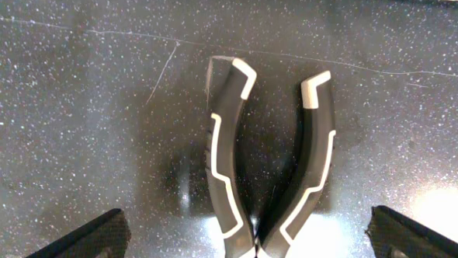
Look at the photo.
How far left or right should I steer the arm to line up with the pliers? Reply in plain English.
The sideways correction needed to align the end effector with the pliers is 1.3 centimeters to the right.

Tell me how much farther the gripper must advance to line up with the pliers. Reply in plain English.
For the fingertips to be even with the pliers, the arm must advance 1.1 centimeters.

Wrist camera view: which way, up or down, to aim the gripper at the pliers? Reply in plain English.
For pointing at the pliers, the required shift in the wrist image is down.

